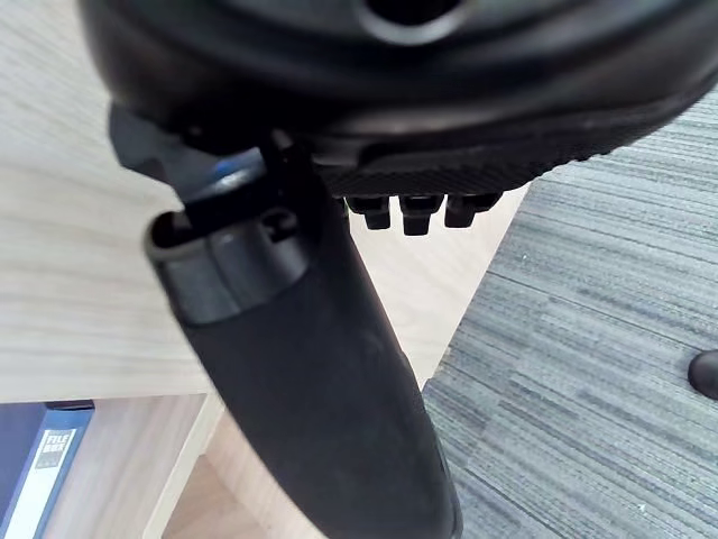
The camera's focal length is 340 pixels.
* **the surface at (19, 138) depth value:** 9.7cm
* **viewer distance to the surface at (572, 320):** 54.5cm
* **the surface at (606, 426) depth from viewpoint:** 49.7cm
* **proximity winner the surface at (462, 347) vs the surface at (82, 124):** the surface at (82, 124)
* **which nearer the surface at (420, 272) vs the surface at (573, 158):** the surface at (573, 158)
